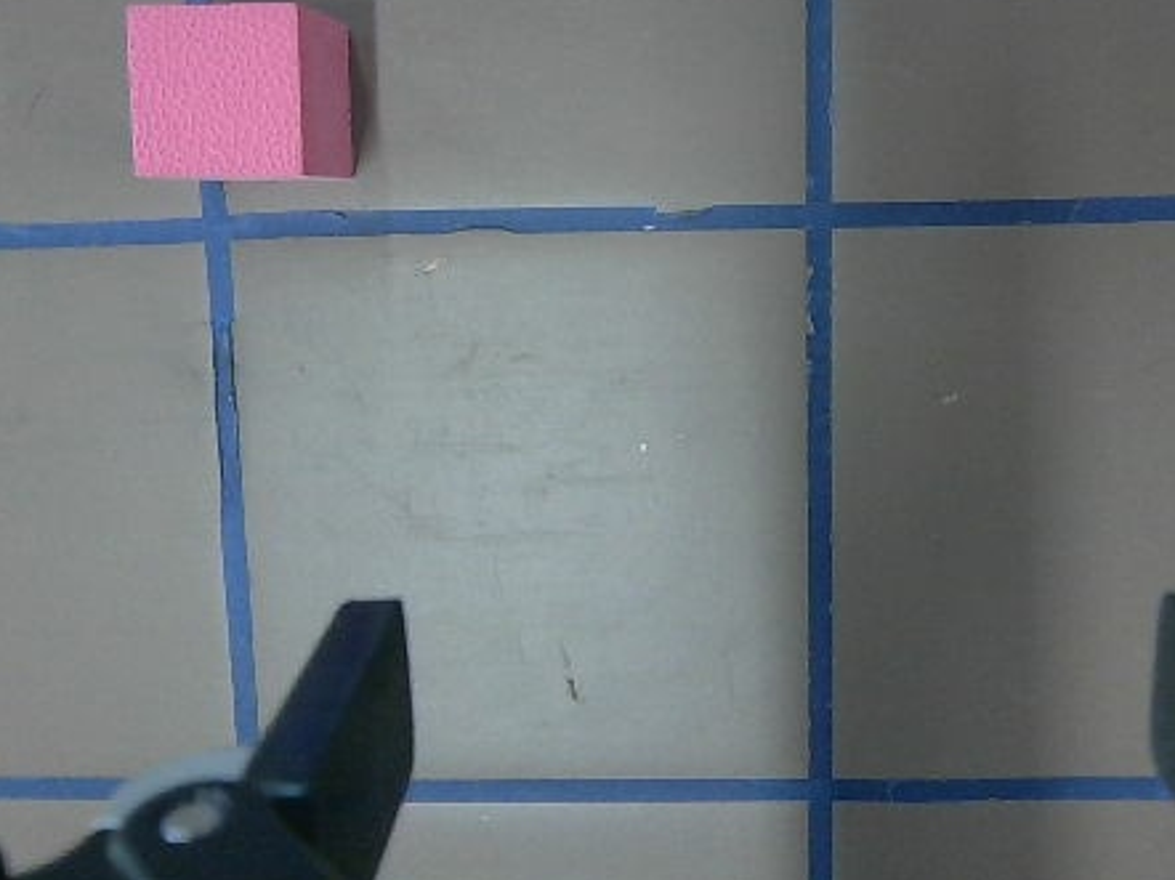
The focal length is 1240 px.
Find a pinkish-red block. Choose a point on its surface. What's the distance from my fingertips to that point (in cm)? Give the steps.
Where the fingertips would meet: pixel (781, 620), depth ≈ 15.9 cm
Pinkish-red block: pixel (240, 83), depth ≈ 43.1 cm
Ahead = object depth - fingertip depth = 43.1 - 15.9 = 27.2 cm
Right of the fingertips ≈ -16.8 cm
Down from the fingertips ≈ -12.0 cm
Straight-line distance = √(ahead² + right² + down²) = √(27.2² + (-16.8)² + (-12.0)²) = 34.1 cm
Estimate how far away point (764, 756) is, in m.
0.516
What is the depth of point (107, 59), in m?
0.491
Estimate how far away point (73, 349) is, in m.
0.505
